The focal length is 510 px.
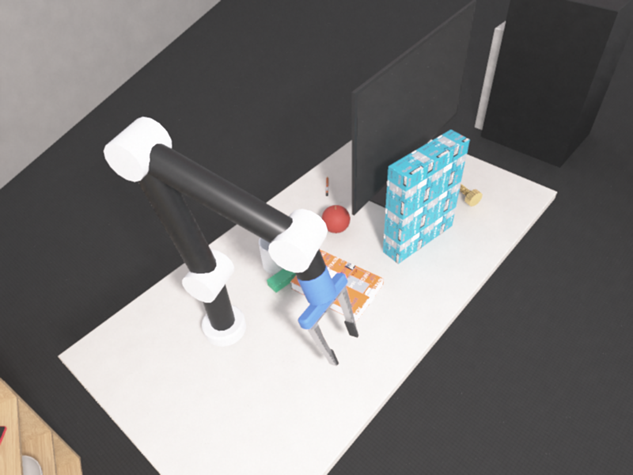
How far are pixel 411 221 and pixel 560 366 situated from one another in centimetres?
125.0

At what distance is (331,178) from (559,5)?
1.690m

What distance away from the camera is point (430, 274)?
50.83 inches

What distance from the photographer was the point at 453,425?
6.248 ft

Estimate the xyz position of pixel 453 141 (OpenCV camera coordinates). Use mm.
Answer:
(325, -228, 1197)

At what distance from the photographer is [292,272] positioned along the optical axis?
50.63 inches

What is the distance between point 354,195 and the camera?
1.247 m

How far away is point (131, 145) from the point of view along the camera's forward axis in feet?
2.680

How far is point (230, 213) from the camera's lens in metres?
0.855

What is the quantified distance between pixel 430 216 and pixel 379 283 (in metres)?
0.219

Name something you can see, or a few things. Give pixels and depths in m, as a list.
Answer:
- monitor [407,105]: 1.271 m
- block [280,279]: 1.272 m
- bolt [471,195]: 1.430 m
- box [423,195]: 1.203 m

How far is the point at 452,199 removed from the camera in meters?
1.313

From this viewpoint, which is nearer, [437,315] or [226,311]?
[226,311]

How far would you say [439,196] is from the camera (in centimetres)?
126.0

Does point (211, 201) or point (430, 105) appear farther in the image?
point (430, 105)

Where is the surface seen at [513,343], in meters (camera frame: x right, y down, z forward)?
(0.832, 0.447, 2.136)

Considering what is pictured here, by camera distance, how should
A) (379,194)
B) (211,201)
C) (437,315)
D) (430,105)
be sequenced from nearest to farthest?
(211,201) → (437,315) → (430,105) → (379,194)

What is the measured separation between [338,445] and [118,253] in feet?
6.448
